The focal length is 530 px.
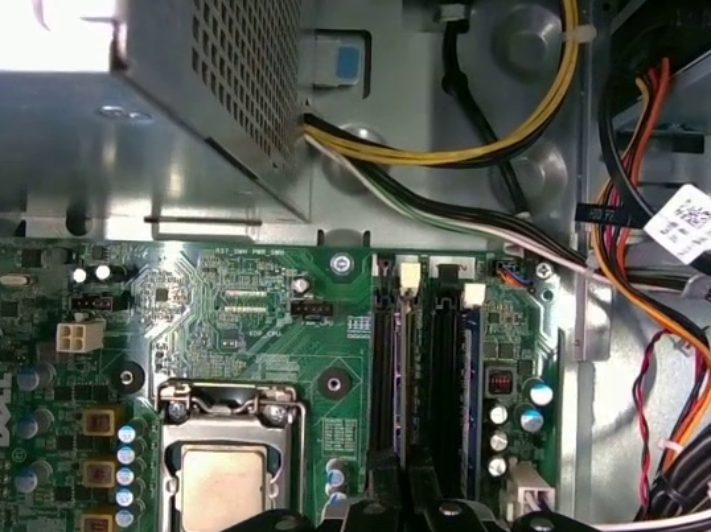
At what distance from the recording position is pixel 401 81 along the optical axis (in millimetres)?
199

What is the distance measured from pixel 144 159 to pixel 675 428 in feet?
0.634

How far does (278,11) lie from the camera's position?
12.4 centimetres

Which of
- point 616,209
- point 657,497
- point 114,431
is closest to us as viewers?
point 657,497

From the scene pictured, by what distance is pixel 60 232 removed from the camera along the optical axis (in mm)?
196

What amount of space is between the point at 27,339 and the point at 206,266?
0.070 meters

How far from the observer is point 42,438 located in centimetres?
19.0

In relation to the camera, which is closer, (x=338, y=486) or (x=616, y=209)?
(x=616, y=209)

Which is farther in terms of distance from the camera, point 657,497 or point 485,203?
point 485,203

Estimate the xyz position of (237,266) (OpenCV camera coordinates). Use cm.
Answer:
(-4.3, 0.0, 19.1)

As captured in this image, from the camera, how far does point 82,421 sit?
0.183 m

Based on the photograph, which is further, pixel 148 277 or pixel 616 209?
pixel 148 277

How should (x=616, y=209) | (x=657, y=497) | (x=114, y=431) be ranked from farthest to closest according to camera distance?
1. (x=114, y=431)
2. (x=616, y=209)
3. (x=657, y=497)

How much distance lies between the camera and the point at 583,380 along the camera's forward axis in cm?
19.3

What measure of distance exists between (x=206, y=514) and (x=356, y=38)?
0.182 m

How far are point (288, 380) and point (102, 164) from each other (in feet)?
0.368

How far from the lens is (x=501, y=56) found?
0.198 metres

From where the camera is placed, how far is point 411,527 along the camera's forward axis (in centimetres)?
11.4

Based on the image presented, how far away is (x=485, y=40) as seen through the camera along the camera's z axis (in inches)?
7.80

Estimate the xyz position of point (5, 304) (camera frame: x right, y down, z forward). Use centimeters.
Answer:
(-12.6, 1.4, 19.1)

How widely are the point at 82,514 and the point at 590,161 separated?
0.730ft

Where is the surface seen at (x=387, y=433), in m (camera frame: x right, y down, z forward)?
(0.011, 0.059, 0.183)

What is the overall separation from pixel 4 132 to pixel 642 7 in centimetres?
18.7
